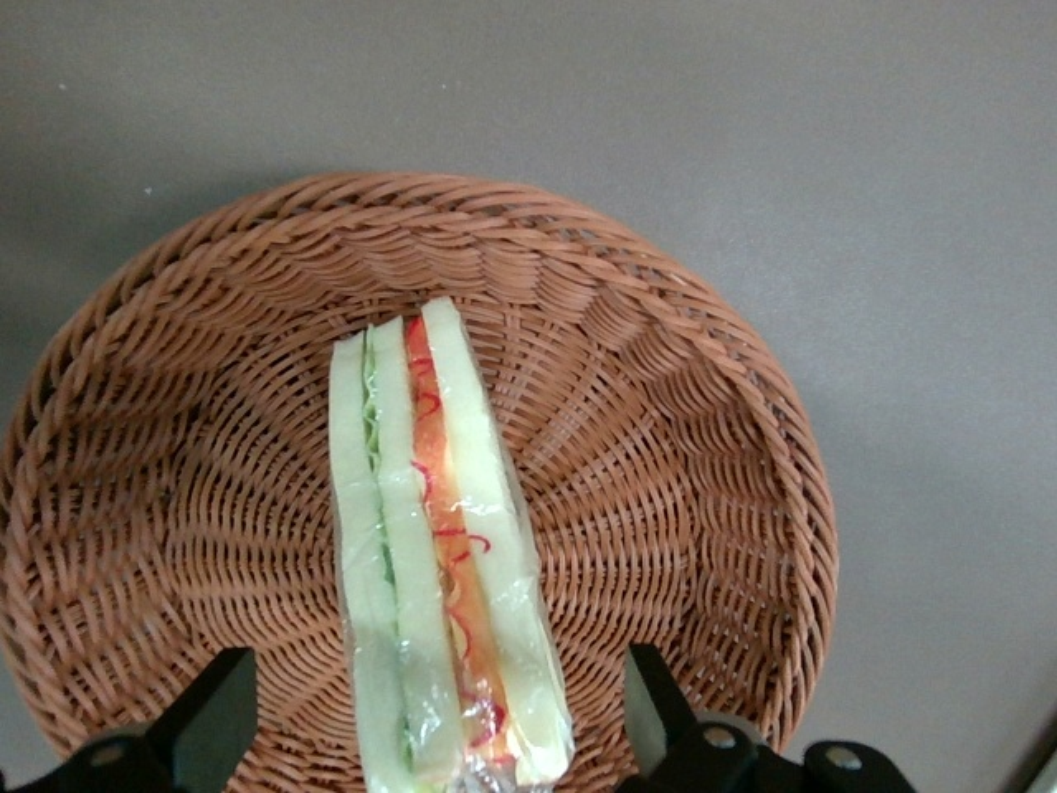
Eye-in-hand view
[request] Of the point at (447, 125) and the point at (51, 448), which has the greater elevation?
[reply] The point at (51, 448)
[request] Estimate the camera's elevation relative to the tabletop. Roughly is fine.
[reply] Approx. 0.25 m
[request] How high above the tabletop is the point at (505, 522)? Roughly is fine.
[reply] Approx. 0.09 m
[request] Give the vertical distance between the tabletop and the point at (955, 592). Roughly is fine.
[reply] Approx. 0.00 m
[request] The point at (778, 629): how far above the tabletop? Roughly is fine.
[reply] Approx. 0.05 m
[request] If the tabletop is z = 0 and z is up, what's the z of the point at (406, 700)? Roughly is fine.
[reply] Approx. 0.12 m
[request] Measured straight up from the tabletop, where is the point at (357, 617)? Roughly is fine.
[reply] Approx. 0.10 m
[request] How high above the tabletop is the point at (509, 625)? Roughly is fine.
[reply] Approx. 0.11 m
